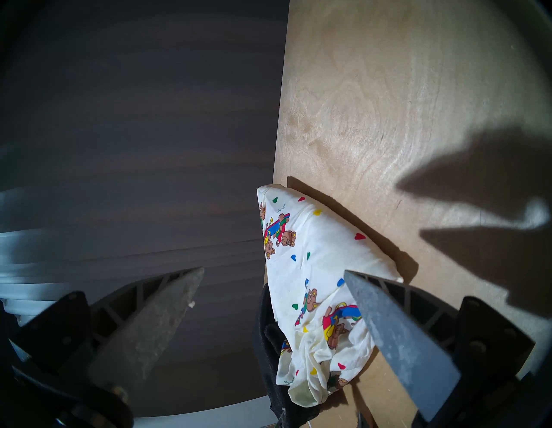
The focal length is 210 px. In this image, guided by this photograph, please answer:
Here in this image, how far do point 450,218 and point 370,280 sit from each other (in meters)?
0.07

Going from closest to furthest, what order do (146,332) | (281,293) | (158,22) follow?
(146,332)
(281,293)
(158,22)

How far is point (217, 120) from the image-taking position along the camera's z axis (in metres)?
0.79

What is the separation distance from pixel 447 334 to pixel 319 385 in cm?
21.0

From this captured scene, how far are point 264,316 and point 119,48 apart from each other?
869 mm

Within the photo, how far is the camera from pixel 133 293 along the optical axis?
7.0 cm

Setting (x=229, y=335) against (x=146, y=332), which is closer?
(x=146, y=332)

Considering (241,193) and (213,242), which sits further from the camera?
(213,242)

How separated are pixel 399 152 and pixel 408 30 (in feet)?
0.27

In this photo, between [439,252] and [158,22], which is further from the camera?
[158,22]

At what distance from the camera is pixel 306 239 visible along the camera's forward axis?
221 mm

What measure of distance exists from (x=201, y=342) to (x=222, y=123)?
1.86m

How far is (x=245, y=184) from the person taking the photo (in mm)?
991

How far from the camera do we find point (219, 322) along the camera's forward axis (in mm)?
1632

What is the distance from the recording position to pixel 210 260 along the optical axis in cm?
120.7

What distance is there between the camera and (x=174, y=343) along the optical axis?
1.68 meters

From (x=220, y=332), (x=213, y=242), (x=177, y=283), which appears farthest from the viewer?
(x=220, y=332)

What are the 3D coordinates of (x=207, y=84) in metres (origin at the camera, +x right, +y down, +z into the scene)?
(-0.233, -0.457, 0.699)

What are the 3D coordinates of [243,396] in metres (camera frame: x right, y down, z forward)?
(-0.296, 1.846, 1.855)

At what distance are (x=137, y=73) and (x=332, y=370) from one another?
90.6cm

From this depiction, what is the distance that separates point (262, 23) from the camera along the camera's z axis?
61.7 cm

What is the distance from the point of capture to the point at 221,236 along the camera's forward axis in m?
1.13

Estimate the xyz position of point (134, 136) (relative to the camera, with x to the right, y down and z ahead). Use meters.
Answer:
(-0.523, -0.290, 0.734)
